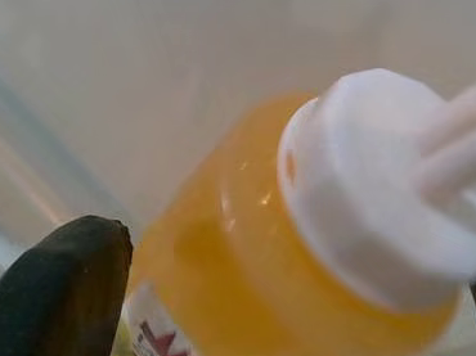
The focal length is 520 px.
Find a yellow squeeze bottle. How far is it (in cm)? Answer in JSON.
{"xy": [314, 255], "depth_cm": 7.2}
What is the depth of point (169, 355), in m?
0.124
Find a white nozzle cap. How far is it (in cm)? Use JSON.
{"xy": [391, 190], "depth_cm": 6.7}
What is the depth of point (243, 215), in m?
0.080
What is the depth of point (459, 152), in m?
0.067
